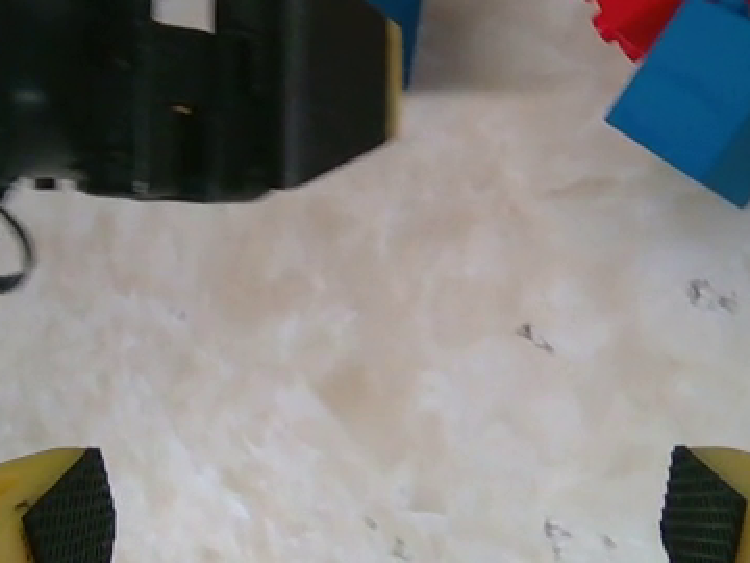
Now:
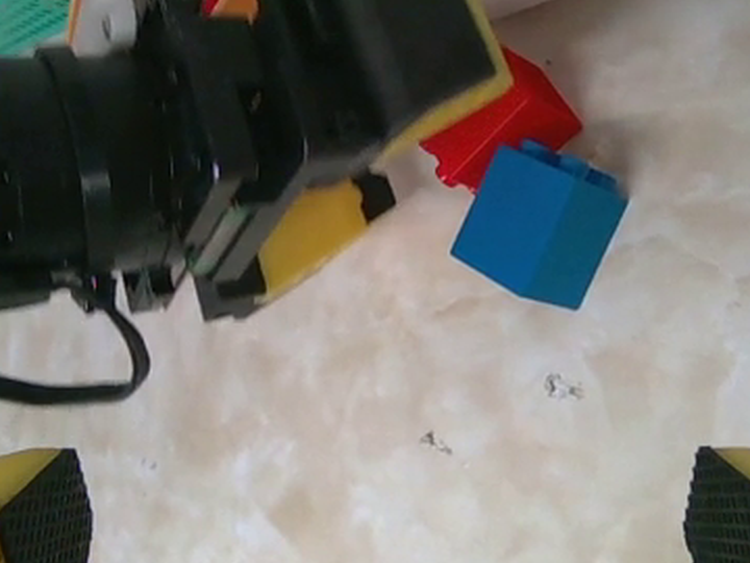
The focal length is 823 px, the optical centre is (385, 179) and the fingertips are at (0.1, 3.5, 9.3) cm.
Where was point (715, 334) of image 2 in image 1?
out of view
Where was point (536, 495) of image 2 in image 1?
[657, 413]
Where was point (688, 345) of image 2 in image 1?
out of view
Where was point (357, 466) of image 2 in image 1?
[430, 349]
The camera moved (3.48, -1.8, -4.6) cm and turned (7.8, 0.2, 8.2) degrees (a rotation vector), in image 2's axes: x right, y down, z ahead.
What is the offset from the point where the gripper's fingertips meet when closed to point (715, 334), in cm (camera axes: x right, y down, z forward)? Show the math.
Match in image 1: out of view, so can't triangulate
Depth: about 22.6 cm
Right of the camera = (x - centre x) * depth / focal length = (715 - 385) * 22.6 / 823 = 9.1 cm
Down from the camera = (y - centre y) * depth / focal length = (334 - 179) * 22.6 / 823 = 4.3 cm
Offset = (right, down, depth) - fingertips = (9.1, 4.3, 22.6) - (0.1, 3.5, 9.3) = (9.0, 0.8, 13.3) cm
Between the fingers? no
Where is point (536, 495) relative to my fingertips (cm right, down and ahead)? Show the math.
Match in image 1: (657, 413)
Lens distortion: small
With the camera's turn undone = (657, 413) rotated by (-7.8, -0.2, -8.2) degrees = (707, 495)
Shift in x = 707 - 536 = 171 px
Pixels from centre = 707 - 385 = 322 px
Depth = (focal length * move right - pixels from centre * move ahead) / shift = (823 * 3.48 - 322 * (-4.6)) / 171 = (2864.04 - (-1481.2)) / 171 = 4345.24 / 171 = 25.4 cm
Right of the camera = (x - centre x) * depth / focal length = (536 - 385) * 25.4 / 823 = 4.7 cm
Down from the camera = (y - centre y) * depth / focal length = (495 - 179) * 25.4 / 823 = 9.8 cm
Offset = (right, down, depth) - fingertips = (4.7, 9.8, 25.4) - (0.1, 3.5, 9.3) = (4.6, 6.3, 16.1) cm
Between the fingers? no
